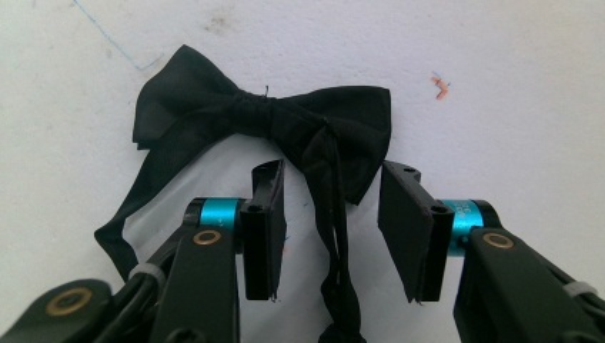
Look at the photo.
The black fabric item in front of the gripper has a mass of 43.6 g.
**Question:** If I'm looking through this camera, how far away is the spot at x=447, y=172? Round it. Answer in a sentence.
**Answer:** That's 5 inches.

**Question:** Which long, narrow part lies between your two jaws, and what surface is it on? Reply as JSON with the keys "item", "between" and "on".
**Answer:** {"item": "black fabric strap", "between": "gripper jaws", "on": "white surface"}

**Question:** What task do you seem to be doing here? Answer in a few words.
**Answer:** Picking up the black bow tie.

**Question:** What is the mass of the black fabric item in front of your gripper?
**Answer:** Its mass is 43.6 g.

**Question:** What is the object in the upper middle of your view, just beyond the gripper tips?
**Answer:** It is a black bow tie.

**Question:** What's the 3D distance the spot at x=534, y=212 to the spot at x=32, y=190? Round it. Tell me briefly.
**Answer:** Somewhere around 8 inches.

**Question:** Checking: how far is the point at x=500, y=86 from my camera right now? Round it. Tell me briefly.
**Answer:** Maybe 5 inches.

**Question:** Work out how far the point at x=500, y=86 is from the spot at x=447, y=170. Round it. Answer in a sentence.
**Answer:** I'd say 2 inches.

